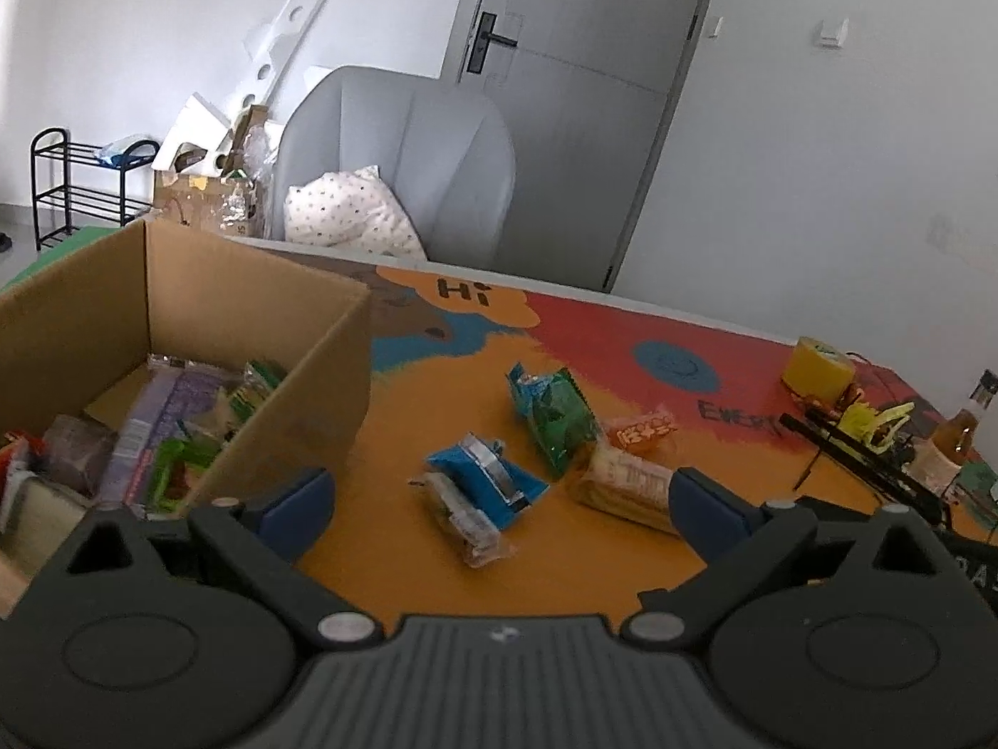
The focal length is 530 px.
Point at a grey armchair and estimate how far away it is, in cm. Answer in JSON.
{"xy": [438, 140], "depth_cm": 102.3}
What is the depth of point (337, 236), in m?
0.930
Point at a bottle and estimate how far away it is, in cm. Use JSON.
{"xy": [941, 455], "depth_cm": 38.5}
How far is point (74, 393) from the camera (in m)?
0.224
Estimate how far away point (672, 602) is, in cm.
6.6
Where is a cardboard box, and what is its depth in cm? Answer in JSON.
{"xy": [58, 340], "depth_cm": 20.5}
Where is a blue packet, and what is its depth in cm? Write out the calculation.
Pixel: (498, 487)
Opposite edges: (455, 445), (525, 509)
Apparent size = √((525 − 455)² + (509 − 445)²) = 95 px
True size ≈ 5.3 cm
Distance = focal length × true size / apparent size = 530 × 5.3 / 95 = 29.6 cm
